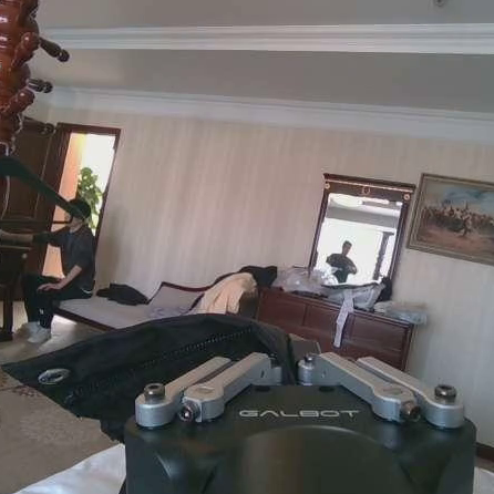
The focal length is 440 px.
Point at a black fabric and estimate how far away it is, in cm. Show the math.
Pixel: (121, 294)
Opposite edges: (105, 288), (148, 302)
Size in pixels = √((148 - 105)² + (302 - 288)²) = 45 px
Real size ≈ 46.1 cm
Distance = focal length · real size / size in pixels = 440 · 46.1 / 45 = 450.8 cm
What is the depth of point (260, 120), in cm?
408.4
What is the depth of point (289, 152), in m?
3.945
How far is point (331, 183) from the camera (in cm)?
369.6
